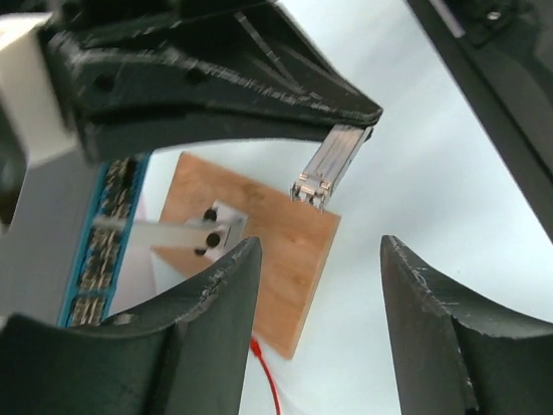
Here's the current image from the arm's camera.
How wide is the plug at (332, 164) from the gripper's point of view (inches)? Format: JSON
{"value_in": 0.6}

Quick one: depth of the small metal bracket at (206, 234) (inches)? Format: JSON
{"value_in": 24.2}

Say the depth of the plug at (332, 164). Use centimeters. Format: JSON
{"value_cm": 16.0}

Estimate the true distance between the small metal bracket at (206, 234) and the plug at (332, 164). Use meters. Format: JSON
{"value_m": 0.497}

